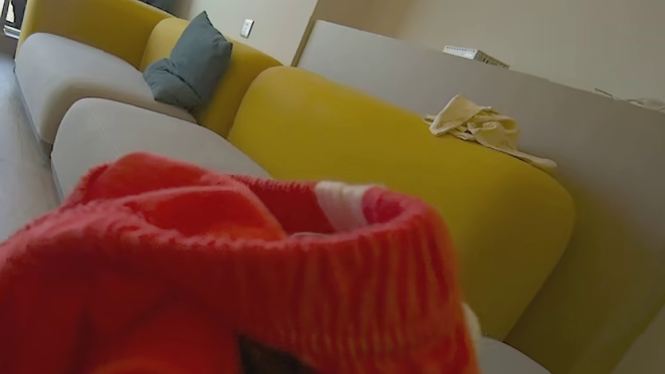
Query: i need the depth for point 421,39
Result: 1.90m
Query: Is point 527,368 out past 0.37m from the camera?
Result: Yes
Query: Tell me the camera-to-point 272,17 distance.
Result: 2.15m
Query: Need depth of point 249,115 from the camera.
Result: 1.61m
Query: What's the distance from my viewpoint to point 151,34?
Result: 2.31m
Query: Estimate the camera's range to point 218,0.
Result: 2.50m
